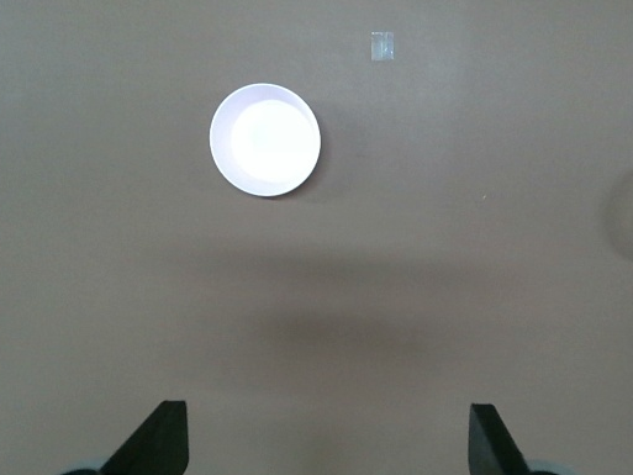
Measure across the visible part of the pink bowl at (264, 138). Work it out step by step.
Physical span: about 12.4 cm
Opposite edges: (224, 99), (305, 181)
Span in the image = sqrt((305 - 224)^2 + (181 - 99)^2) = 115 px
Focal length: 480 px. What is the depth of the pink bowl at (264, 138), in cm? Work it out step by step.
Depth = focal length * physical span / span in the image = 480 * 12.4 / 115 = 51.8 cm
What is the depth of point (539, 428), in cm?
61.4
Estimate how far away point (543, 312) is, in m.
0.588
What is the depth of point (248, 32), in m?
0.536
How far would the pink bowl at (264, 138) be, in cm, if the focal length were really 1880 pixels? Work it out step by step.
Depth = focal length * physical span / span in the image = 1880 * 12.4 / 115 = 202.7 cm
